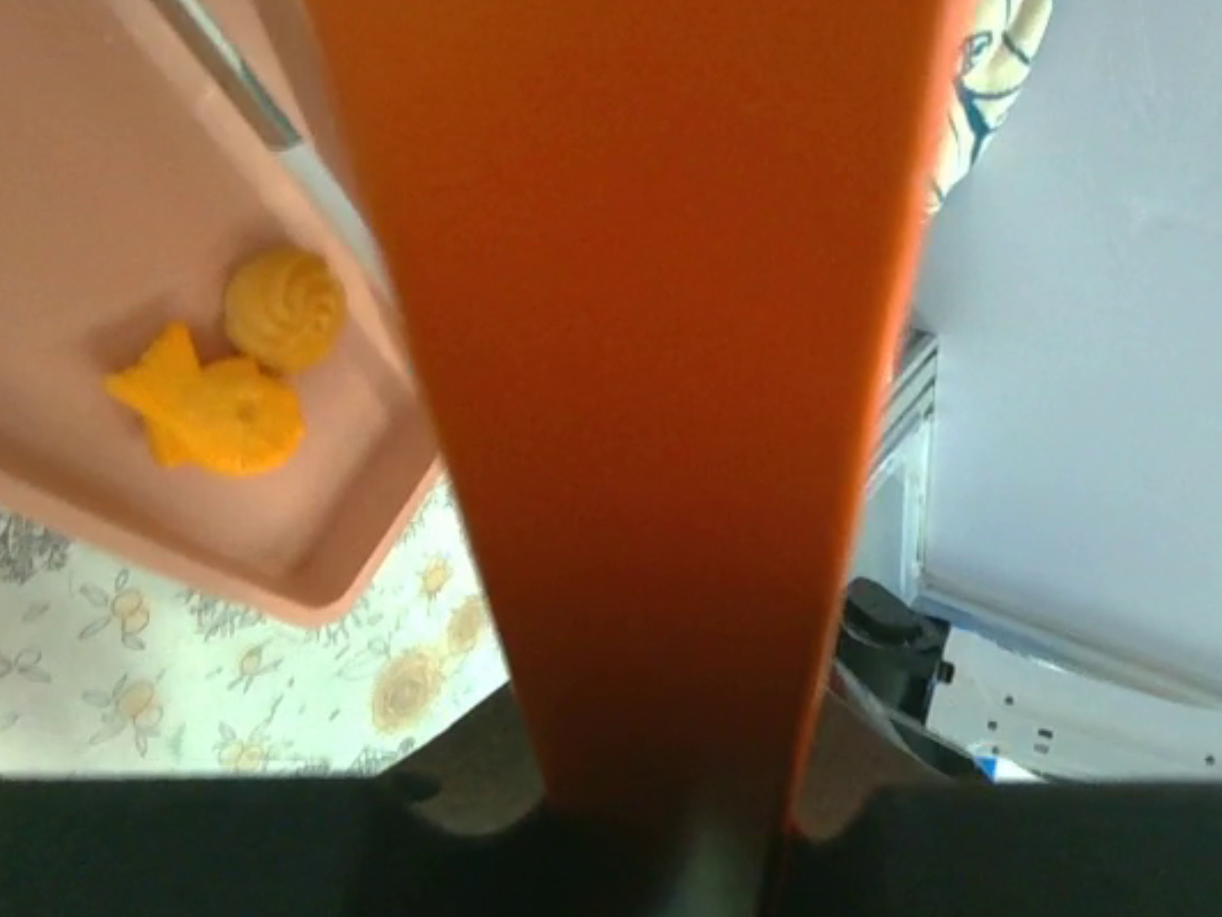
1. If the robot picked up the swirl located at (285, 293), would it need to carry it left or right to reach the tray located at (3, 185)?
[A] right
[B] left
B
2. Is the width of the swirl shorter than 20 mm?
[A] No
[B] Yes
A
